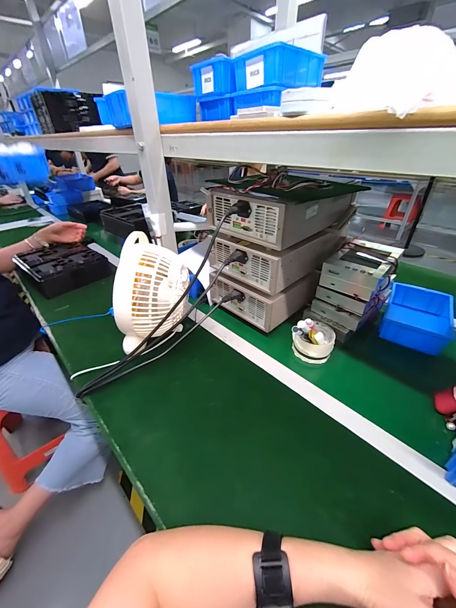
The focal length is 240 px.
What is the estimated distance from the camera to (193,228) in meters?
0.662

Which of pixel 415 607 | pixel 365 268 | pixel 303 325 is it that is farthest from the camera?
pixel 365 268

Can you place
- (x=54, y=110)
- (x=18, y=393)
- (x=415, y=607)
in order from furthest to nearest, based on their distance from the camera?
(x=54, y=110), (x=18, y=393), (x=415, y=607)

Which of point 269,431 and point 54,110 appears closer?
point 269,431

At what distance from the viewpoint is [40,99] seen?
3.506 ft

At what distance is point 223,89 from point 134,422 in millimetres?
785

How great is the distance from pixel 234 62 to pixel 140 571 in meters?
0.893

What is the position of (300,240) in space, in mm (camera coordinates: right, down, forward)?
(158, -138, 535)

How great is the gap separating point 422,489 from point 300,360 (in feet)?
0.925

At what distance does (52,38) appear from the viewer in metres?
1.735

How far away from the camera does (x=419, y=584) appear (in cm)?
22.6

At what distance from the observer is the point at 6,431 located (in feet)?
3.772

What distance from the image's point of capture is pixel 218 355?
56.6 centimetres

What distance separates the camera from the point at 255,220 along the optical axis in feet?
1.670

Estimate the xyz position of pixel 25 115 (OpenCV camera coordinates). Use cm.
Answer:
(-125.6, -116.9, 152.2)

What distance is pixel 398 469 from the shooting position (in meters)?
0.367

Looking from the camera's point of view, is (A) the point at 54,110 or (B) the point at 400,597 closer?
(B) the point at 400,597

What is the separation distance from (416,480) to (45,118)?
173.3 centimetres

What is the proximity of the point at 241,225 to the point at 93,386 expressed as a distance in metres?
0.455

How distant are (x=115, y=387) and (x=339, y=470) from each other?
1.382 feet

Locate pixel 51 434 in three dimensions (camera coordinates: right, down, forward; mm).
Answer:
(-853, 632, 1184)

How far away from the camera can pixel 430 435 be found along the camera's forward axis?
0.463m

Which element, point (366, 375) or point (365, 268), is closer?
point (365, 268)
